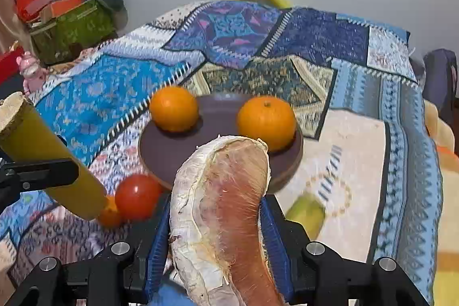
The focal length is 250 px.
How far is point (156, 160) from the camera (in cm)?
27.3
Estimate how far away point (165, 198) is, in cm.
10.9
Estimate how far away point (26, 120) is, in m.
0.117
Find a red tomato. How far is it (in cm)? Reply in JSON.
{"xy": [136, 197], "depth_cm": 21.3}
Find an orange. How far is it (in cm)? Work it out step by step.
Pixel: (268, 119)
Edges: (242, 106), (294, 135)
Span in the image = √((294 − 242)² + (135 − 106)²) = 60 px
Real span ≈ 6.5 cm
Distance from the camera = focal length × real span ÷ span in the image = 250 × 6.5 ÷ 60 = 27.1 cm
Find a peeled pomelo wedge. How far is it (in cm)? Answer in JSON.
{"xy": [221, 264], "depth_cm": 8.8}
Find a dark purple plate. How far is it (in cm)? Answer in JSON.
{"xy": [163, 151], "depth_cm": 29.3}
